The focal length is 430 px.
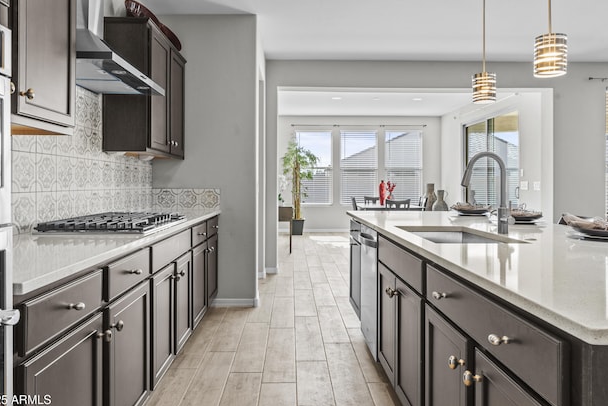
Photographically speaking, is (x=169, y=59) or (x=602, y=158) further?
(x=602, y=158)

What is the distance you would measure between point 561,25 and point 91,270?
4942 millimetres

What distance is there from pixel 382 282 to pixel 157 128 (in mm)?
1992

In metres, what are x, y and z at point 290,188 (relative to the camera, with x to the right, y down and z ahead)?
(-0.32, -0.34, 10.15)

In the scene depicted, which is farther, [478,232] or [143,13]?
[143,13]

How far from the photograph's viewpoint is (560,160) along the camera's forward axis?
18.6ft

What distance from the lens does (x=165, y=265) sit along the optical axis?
91.5 inches

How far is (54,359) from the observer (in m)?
1.22

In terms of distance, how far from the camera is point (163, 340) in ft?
7.52

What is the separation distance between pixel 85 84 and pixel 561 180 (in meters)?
5.63

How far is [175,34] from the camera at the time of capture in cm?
396

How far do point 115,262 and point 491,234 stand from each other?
1678mm

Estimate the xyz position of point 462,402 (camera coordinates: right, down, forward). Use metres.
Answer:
(0.45, 0.57, 1.24)

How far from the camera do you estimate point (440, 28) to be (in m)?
4.49

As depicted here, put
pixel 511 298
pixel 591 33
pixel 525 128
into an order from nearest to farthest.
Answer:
pixel 511 298 < pixel 591 33 < pixel 525 128

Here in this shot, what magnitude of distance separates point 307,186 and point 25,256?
8816mm

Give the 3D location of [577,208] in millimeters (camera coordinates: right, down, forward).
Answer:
(3608, 73, 5733)

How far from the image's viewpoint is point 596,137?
18.6 feet

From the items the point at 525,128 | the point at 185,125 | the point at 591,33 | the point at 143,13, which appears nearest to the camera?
the point at 143,13

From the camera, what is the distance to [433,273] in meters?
1.52

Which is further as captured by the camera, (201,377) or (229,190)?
(229,190)

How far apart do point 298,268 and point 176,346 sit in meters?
3.25

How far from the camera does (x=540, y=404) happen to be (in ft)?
2.81
